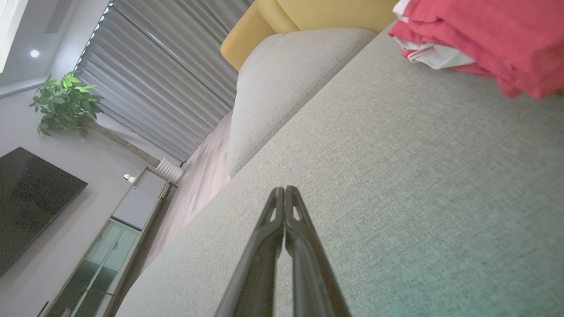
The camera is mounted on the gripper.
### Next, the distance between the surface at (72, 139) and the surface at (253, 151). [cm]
About 332.5 cm

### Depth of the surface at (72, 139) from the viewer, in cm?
About 265.8 cm

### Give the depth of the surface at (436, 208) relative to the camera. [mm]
About 133 mm

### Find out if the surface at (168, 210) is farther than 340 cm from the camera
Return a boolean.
False

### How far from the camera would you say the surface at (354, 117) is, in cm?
About 24.1 cm

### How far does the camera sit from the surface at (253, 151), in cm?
About 60.5 cm

